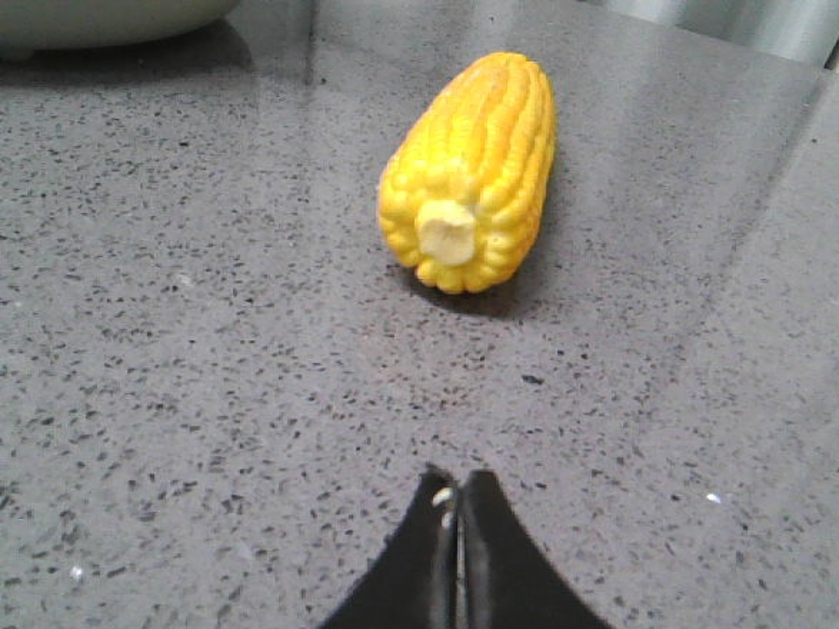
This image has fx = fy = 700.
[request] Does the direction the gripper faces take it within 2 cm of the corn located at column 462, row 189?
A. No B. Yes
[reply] A
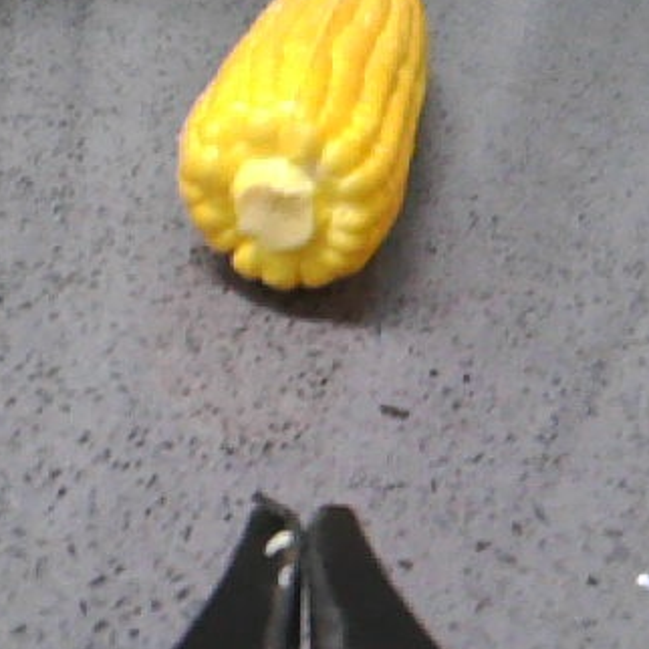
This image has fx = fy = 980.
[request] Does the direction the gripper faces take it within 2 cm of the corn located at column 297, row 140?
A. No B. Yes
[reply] A
